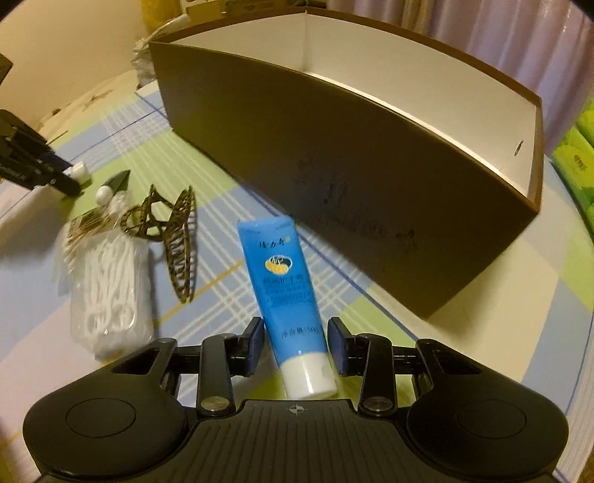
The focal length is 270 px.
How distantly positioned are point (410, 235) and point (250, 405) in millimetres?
116

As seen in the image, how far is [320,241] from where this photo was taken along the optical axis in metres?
0.210

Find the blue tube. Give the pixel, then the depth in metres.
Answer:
(284,290), 0.148 metres

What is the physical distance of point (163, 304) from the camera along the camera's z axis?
177 mm

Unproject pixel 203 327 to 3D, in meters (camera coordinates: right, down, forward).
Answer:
(-0.061, 0.045, 0.171)

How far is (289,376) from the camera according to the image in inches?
4.90

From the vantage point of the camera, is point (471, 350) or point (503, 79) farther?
point (503, 79)

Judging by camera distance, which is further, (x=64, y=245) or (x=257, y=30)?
(x=257, y=30)

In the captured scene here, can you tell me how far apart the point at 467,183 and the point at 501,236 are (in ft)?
0.089

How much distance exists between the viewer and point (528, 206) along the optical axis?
7.6cm

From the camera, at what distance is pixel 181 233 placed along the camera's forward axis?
0.199 metres

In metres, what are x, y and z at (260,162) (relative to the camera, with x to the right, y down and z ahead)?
(-0.026, -0.070, 0.197)

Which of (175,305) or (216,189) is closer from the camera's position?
(175,305)

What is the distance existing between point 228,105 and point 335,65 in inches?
10.28

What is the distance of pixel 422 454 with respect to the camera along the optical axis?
40 mm

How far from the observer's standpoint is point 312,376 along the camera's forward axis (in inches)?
4.82

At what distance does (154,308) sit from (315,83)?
0.563 ft

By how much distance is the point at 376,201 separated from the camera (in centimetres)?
13.9
